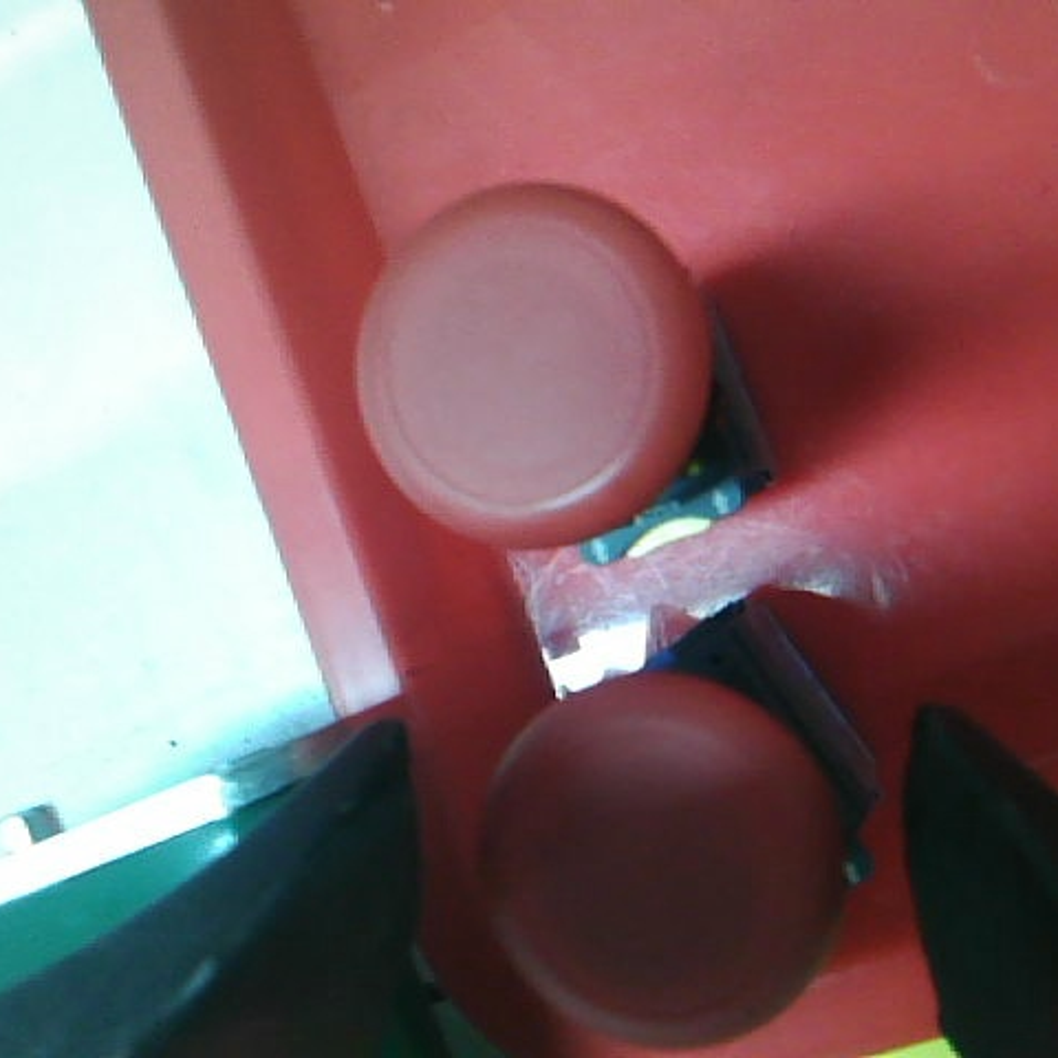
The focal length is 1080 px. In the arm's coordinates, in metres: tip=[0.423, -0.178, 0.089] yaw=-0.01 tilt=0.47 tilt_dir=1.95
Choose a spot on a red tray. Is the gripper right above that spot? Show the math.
Red tray: at (1032, 254)
Where the gripper would land: (685, 801)
Gap right in the picture ≈ 0.046 m
Gap up in the picture ≈ 0.074 m
Picture right, in the arm's axes = (cos(yaw), sin(yaw)) = (cos(-0.01), sin(-0.01)) = (1.000, -0.010)
Picture up, in the arm's axes = (-sin(yaw), cos(yaw)) = (0.010, 1.000)
Move = gap right × picture right + gap up × picture up = 0.046 × (1.000, -0.010) + 0.074 × (0.010, 1.000) = (0.047, 0.074) m
Goal = tip + move = (0.423, -0.178) + (0.047, 0.074) = (0.470, -0.104) m
Length of the move = √(0.047² + 0.074²) = 0.088 m
Lined up (within 0.02 m)? 0.088 ≥ 0.02, so no
